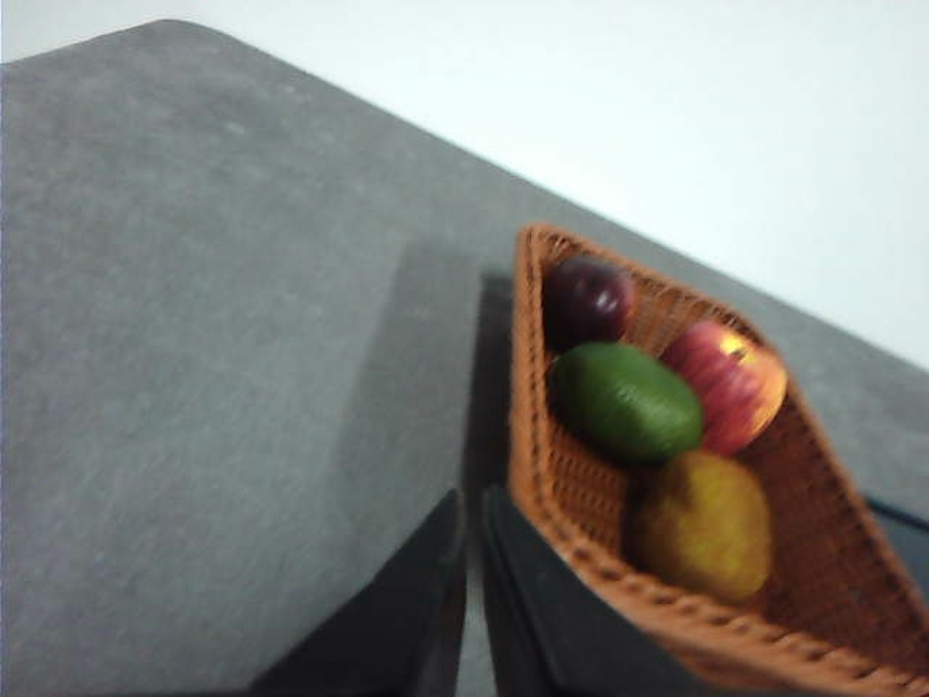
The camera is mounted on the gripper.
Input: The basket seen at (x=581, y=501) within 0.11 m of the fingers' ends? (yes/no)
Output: No
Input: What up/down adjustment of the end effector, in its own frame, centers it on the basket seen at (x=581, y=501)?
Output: Down: 0.110 m
